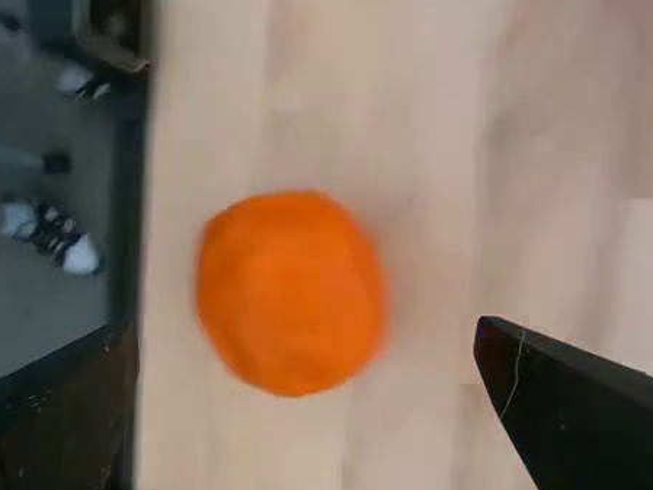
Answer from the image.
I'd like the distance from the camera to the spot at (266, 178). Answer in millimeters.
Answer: ~209 mm
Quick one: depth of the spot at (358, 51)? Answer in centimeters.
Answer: ~20.1 cm
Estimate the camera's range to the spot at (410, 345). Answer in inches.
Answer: ~7.9 in
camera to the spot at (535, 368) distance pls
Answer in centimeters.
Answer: ~9.2 cm
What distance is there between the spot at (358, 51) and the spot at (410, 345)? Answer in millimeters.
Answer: ~124 mm
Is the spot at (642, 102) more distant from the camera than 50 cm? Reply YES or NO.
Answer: NO
